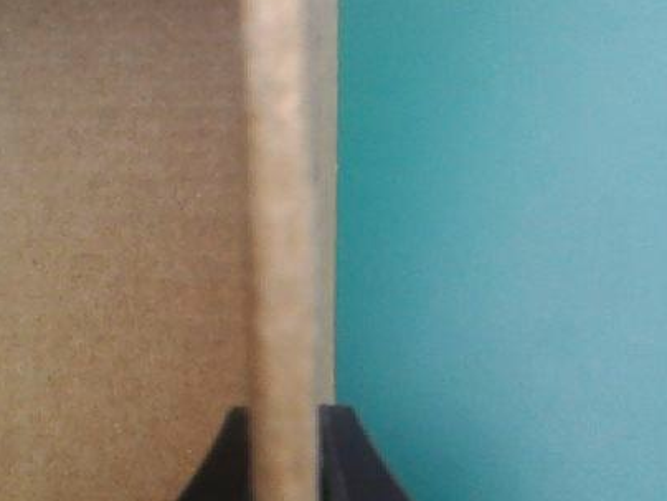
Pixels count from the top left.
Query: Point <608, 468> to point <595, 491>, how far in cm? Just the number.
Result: 1.2
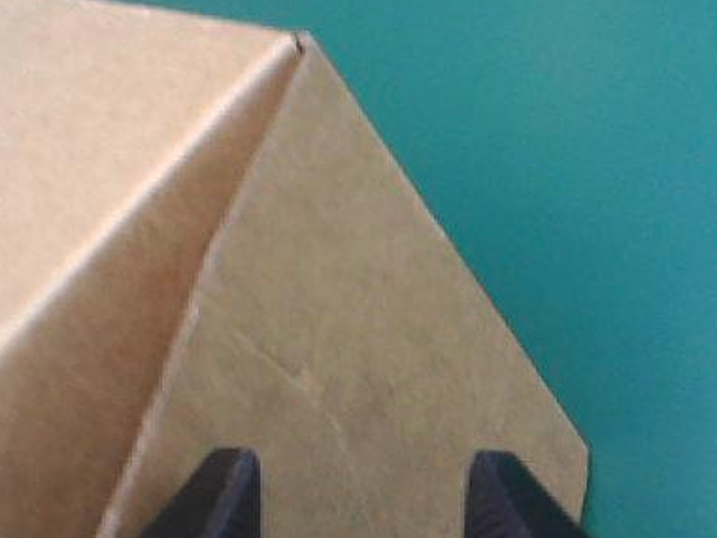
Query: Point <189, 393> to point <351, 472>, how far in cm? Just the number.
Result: 4.5
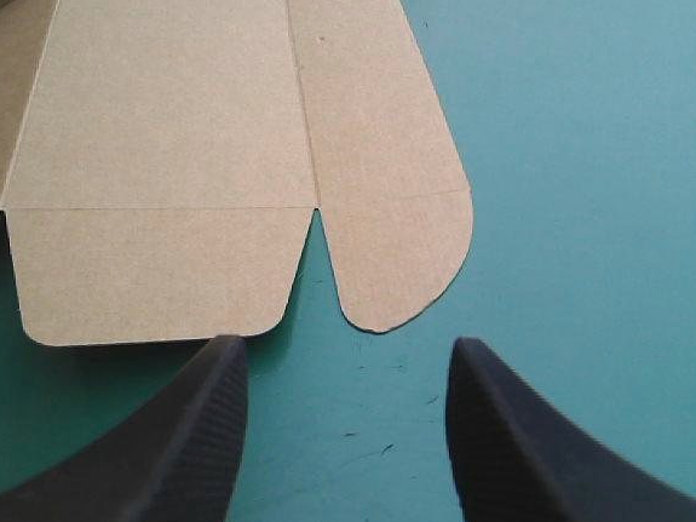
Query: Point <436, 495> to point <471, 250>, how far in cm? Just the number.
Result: 14.0
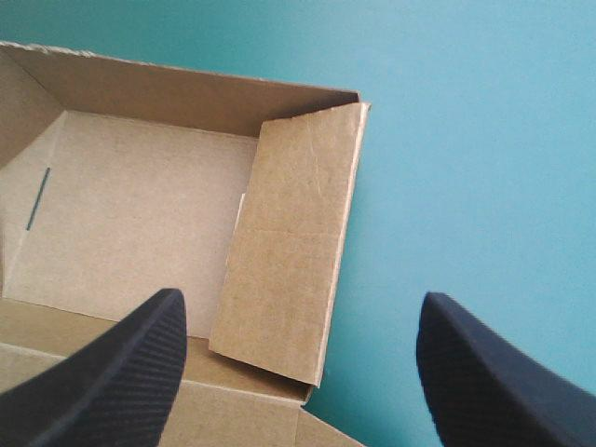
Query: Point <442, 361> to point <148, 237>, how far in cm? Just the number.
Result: 33.0
